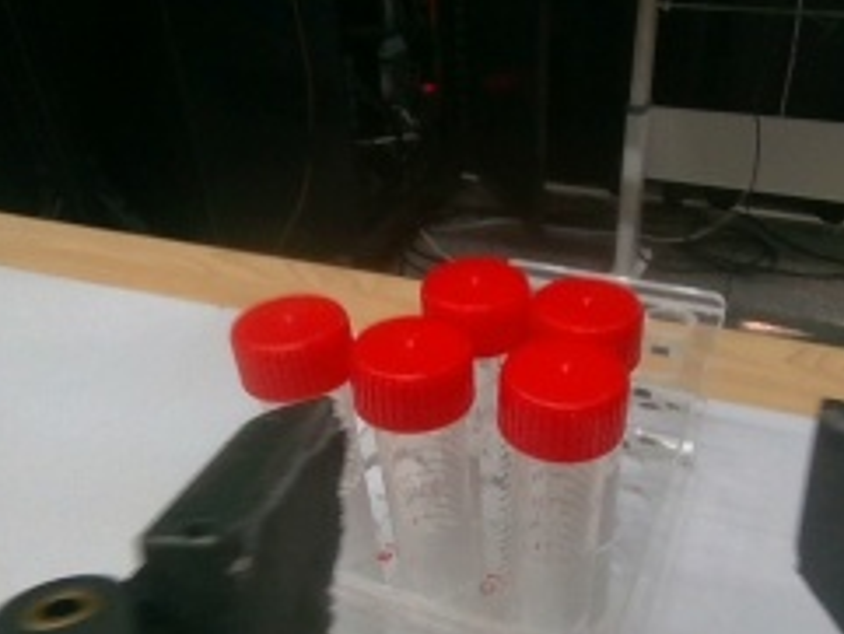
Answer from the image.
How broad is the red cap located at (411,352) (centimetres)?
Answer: roughly 1.9 cm
